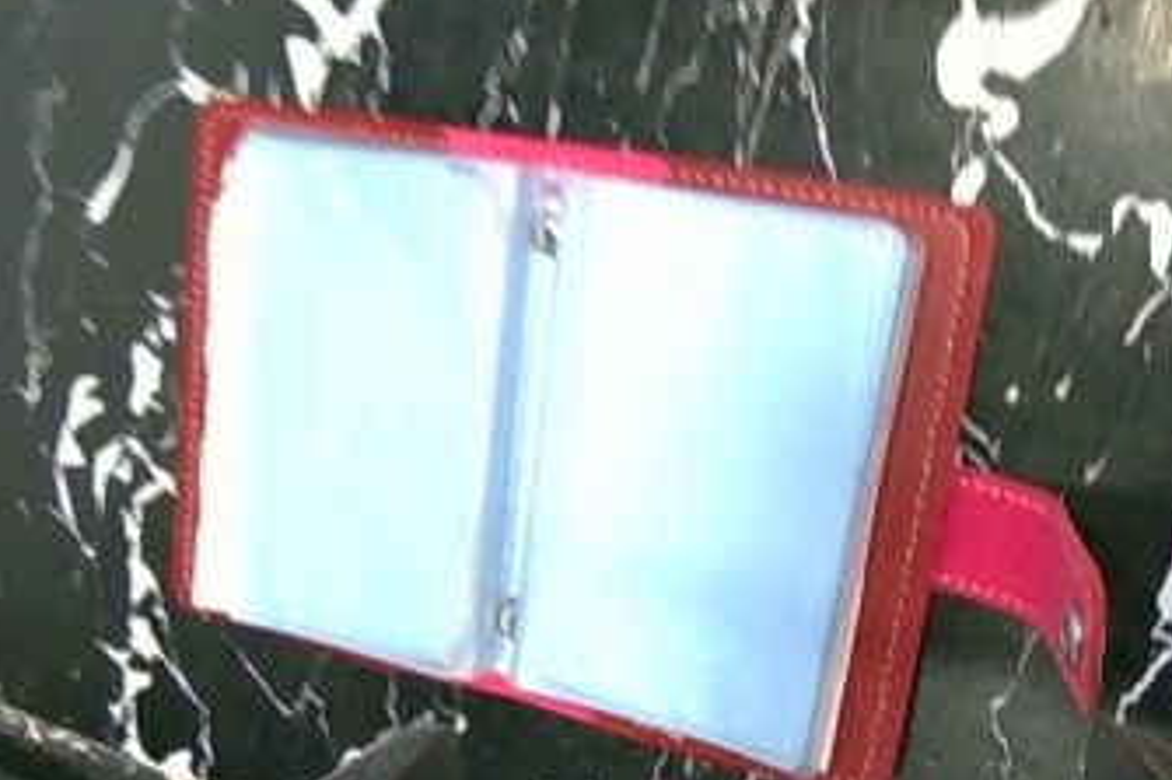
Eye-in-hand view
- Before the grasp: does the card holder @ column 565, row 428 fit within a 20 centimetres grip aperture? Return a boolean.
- true
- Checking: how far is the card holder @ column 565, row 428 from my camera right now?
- It's 247 millimetres away.
